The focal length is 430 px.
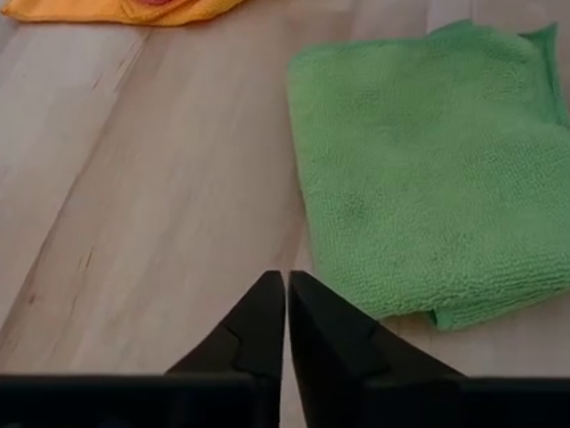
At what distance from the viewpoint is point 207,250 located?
228mm

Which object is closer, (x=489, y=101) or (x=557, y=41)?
(x=489, y=101)

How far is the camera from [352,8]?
12.15 inches

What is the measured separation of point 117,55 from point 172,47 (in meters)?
0.040

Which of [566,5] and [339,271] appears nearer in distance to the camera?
[339,271]

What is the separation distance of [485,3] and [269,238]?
8.87 inches

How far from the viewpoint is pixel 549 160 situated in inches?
8.45

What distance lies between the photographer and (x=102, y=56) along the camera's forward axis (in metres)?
0.302

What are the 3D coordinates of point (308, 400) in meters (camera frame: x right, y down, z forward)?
(0.004, 0.036, 0.082)

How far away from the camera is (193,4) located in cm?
30.3

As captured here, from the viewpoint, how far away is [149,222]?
23.7 centimetres

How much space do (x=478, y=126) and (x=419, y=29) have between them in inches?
3.93

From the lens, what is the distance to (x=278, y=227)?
23.2 cm

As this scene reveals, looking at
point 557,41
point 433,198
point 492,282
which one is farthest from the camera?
point 557,41

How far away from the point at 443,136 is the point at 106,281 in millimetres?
195

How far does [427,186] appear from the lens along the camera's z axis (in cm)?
22.3

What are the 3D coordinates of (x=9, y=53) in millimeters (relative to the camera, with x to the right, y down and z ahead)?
(-209, -122, 311)

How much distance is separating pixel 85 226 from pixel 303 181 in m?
0.127

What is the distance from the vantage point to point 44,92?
0.289 metres

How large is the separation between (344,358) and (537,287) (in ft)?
0.532

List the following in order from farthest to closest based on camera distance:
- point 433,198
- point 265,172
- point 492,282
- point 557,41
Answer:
point 557,41 > point 265,172 > point 433,198 > point 492,282

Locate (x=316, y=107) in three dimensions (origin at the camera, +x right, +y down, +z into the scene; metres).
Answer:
(0.018, -0.062, 0.251)

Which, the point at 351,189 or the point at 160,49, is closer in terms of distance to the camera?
the point at 351,189
